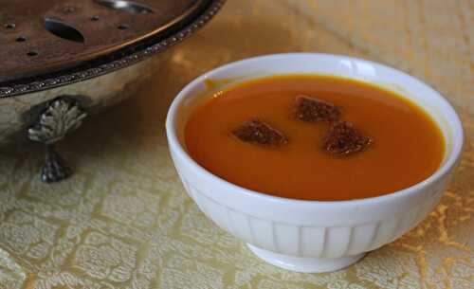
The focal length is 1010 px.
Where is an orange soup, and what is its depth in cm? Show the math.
Position in the image: (310, 143)
Endpoints: (185, 132), (443, 147)
Size in the image = √((443 - 185)² + (147 - 132)²) = 258 px
Real size ≈ 12.9 cm
Depth = focal length × real size / size in the image = 1010 × 12.9 / 258 = 50.5 cm
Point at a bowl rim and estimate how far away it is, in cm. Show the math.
Position in the image: (284, 200)
Endpoints: (168, 120), (461, 149)
Size in the image = √((461 - 168)² + (149 - 120)²) = 294 px
Real size ≈ 14.1 cm
Depth = focal length × real size / size in the image = 1010 × 14.1 / 294 = 48.4 cm
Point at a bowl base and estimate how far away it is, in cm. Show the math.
Position in the image: (304, 261)
Endpoints: (250, 250), (363, 256)
Size in the image = √((363 - 250)² + (256 - 250)²) = 113 px
Real size ≈ 5.6 cm
Depth = focal length × real size / size in the image = 1010 × 5.6 / 113 = 50.1 cm
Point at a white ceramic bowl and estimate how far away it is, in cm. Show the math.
Position in the image: (300, 218)
Endpoints: (177, 170), (447, 178)
Size in the image = √((447 - 177)² + (178 - 170)²) = 270 px
Real size ≈ 12.6 cm
Depth = focal length × real size / size in the image = 1010 × 12.6 / 270 = 47.1 cm
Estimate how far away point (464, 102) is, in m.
0.636
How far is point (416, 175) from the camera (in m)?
0.483
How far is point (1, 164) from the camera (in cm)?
58.6
